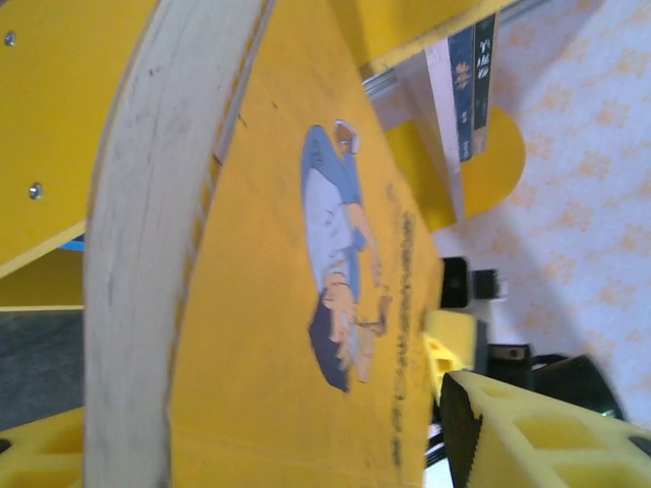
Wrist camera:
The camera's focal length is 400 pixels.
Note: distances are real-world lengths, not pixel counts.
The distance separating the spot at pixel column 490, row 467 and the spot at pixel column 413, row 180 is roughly 64.2 cm.
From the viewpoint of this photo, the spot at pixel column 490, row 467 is 6.6 cm away.
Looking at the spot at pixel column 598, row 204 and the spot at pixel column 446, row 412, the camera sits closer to the spot at pixel column 446, row 412.
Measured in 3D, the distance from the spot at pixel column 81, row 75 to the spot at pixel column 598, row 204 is 75.8 cm.
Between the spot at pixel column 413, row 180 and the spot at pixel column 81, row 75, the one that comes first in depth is the spot at pixel column 81, row 75.
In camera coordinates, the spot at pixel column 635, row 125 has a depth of 67.2 cm.
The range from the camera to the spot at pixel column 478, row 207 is 63.0 cm.
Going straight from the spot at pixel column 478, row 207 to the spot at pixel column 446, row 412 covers 59.3 cm.
